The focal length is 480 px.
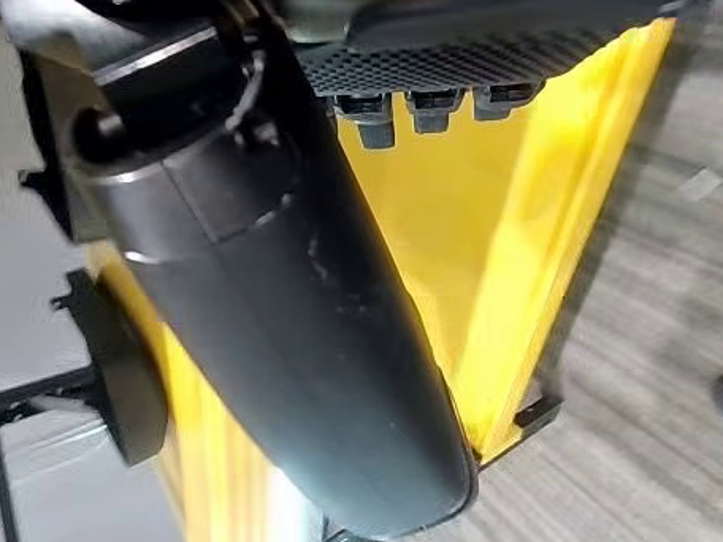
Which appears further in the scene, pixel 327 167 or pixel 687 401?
pixel 687 401

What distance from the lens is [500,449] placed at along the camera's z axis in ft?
2.21

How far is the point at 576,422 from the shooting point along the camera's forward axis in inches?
31.32

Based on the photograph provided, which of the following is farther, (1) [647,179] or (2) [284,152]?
(1) [647,179]

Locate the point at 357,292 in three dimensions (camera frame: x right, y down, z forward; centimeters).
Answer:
(0.0, 0.3, 6.6)

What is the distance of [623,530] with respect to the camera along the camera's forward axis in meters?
0.77

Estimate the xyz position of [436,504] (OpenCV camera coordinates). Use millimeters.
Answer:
(14, 43, 89)

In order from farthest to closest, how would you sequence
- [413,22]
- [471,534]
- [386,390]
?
[471,534] > [386,390] > [413,22]

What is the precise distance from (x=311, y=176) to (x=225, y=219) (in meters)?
0.01

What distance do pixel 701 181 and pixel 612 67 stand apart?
268 mm

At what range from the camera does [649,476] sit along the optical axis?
71.2 centimetres

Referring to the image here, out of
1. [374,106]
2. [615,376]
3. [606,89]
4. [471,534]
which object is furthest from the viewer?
[471,534]

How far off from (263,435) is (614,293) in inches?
28.78

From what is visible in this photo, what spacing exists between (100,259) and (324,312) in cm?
58.5

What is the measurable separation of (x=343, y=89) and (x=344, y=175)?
28mm

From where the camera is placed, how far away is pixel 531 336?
0.53m

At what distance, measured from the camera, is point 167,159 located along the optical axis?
0.05 metres

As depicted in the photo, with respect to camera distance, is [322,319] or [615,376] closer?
[322,319]

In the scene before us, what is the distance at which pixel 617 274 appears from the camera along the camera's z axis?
685 millimetres

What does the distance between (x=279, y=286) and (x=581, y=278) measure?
76.1cm

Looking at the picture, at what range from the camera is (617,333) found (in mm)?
704

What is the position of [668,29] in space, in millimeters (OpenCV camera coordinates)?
(279, -220, 421)

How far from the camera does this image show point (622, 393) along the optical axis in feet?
2.36
